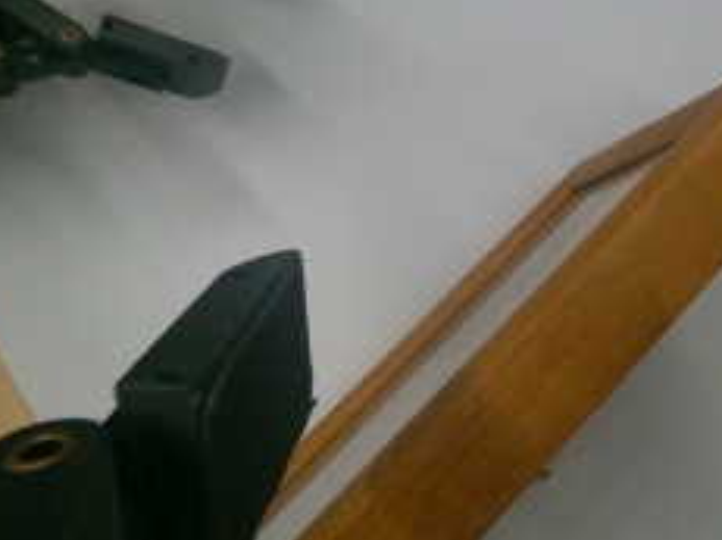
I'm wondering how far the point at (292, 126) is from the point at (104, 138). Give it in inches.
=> Looks like 3.2 in.
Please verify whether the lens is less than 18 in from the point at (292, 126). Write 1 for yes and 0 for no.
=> 1
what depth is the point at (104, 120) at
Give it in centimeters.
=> I'd estimate 31.0 cm.
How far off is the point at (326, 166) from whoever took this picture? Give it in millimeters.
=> The point at (326, 166) sits about 275 mm away.
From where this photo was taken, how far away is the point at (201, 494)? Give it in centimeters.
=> It's roughly 7.0 cm from the lens.
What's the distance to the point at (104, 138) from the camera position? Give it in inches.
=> Somewhere near 12.1 in.
